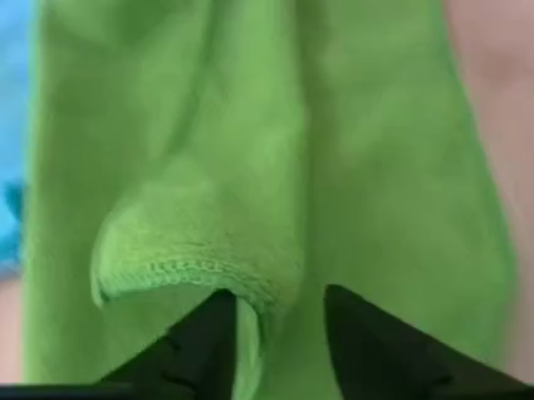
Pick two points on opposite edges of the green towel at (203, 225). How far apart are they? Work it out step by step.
True size ≈ 18.8 cm
Endpoints: (28, 225), (504, 225)
Size in the image = 504 - 28 = 476 px
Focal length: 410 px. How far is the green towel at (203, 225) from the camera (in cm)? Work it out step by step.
Distance from the camera = focal length * true size / size in the image = 410 * 18.8 / 476 = 16.2 cm
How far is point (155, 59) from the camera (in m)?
0.202
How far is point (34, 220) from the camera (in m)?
0.165
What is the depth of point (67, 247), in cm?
16.4
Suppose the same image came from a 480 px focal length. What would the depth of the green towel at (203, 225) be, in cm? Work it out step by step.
Distance from the camera = focal length * true size / size in the image = 480 * 18.8 / 476 = 19.0 cm
